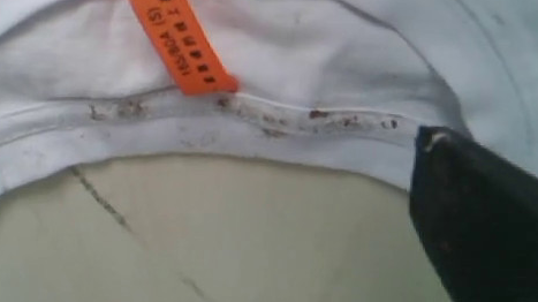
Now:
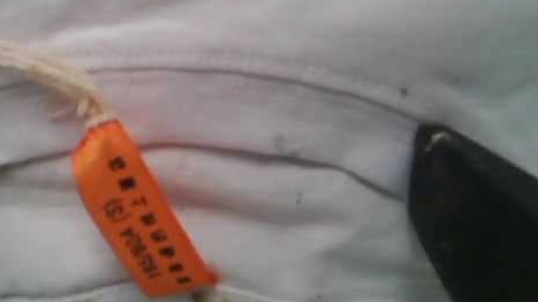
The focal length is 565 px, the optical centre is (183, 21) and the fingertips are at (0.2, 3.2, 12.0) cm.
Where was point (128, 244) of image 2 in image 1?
[166, 45]
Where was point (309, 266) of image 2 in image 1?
[309, 77]
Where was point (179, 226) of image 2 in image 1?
[204, 34]
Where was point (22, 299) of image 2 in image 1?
[89, 100]
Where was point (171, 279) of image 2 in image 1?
[199, 78]
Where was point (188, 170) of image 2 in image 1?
out of view
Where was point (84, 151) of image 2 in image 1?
out of view
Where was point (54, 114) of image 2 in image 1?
out of view
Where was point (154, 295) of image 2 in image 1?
[188, 93]
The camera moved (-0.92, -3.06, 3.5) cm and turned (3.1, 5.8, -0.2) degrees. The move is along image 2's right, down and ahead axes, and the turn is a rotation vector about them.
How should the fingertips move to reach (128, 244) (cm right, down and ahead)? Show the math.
Same point in image 1: (166, 45)
Lens distortion: small
Corrected for the turn = (166, 45) rotated by (-3.1, -5.8, 0.2) degrees = (108, 76)
Shift in y = 76 − 244 = -168 px
Pixels from centre = 76 − 21 = 55 px
Depth = (focal length × move down − pixels from centre × move ahead) / shift = (565 × (-3.06) − 55 × 3.5) / (-168) = (-1728.9 − 192.5) / (-168) = -1921.4 / (-168) = 11.4 cm
Right of the camera = (x − centre x) × depth / focal length = (128 − 183) × 11.4 / 565 = -1.1 cm
Down from the camera = (y − centre y) × depth / focal length = (244 − 21) × 11.4 / 565 = 4.5 cm
From the fingertips = (right, down, depth) − fingertips = (-1.1, 4.5, 11.4) − (0.2, 3.2, 12.0) = (-1.3, 1.3, -0.6) cm
Between the fingers? maybe
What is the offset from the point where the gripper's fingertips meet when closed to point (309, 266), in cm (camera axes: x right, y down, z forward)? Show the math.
Same point in image 1: (309, 77)
Lens distortion: small
Corrected for the turn = (309, 77) rotated by (-3.1, -5.8, 0.2) degrees = (250, 107)
Shift in y = 107 − 266 = -159 px
Pixels from centre = 107 − 21 = 86 px
Depth = (focal length × move down − pixels from centre × move ahead) / shift = (565 × (-3.06) − 86 × 3.5) / (-159) = (-1728.9 − 301) / (-159) = -2029.9 / (-159) = 12.8 cm
Right of the camera = (x − centre x) × depth / focal length = (309 − 183) × 12.8 / 565 = 2.9 cm
Down from the camera = (y − centre y) × depth / focal length = (266 − 21) × 12.8 / 565 = 5.6 cm
From the fingertips = (right, down, depth) − fingertips = (2.9, 5.6, 12.8) − (0.2, 3.2, 12.0) = (2.7, 2.4, 0.8) cm
Between the fingers? no
